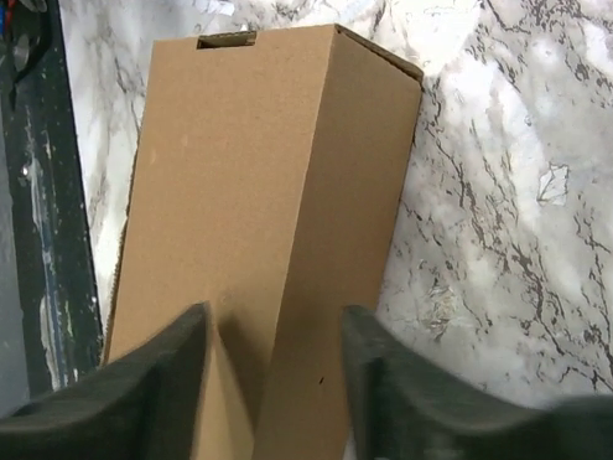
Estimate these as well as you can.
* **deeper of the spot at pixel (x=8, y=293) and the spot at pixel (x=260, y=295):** The spot at pixel (x=8, y=293).
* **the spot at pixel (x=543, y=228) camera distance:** 14 centimetres.
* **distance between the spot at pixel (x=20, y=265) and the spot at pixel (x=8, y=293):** 4 centimetres.
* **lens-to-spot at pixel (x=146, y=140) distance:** 19 centimetres.
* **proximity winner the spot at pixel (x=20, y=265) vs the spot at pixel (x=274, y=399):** The spot at pixel (x=274, y=399).
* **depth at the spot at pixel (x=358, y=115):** 14 centimetres.
